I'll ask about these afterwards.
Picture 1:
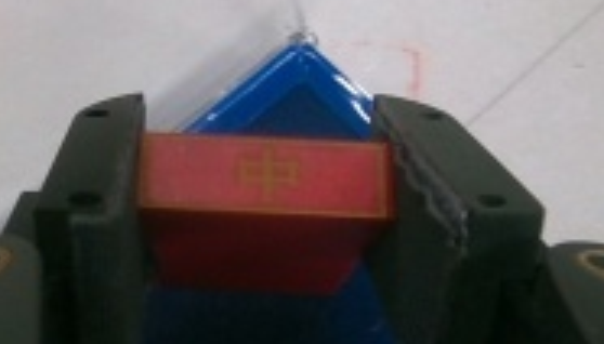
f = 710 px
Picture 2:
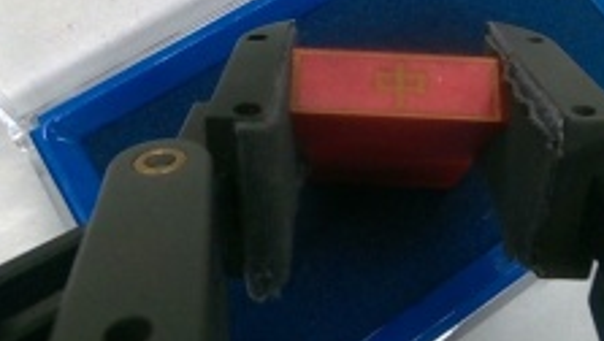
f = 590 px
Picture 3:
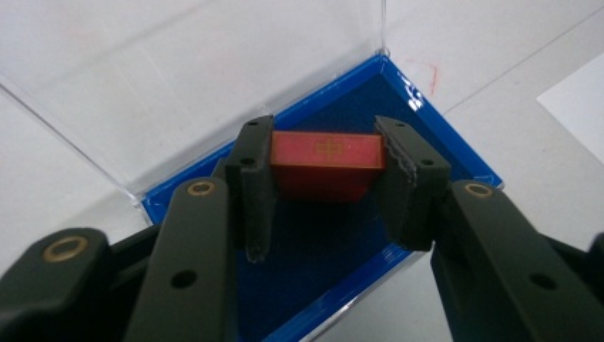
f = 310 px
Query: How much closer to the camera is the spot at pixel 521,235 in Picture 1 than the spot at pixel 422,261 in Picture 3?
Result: 5.3 centimeters
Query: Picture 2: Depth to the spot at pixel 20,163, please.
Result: 14.3 centimeters
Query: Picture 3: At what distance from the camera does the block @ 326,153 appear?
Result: 9.9 centimeters
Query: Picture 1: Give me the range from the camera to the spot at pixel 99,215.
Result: 7.8 centimeters
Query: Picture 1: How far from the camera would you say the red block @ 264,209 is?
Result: 9.9 centimeters
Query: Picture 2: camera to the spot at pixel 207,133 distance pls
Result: 8.3 centimeters
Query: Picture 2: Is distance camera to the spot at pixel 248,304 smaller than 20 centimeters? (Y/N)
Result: Y
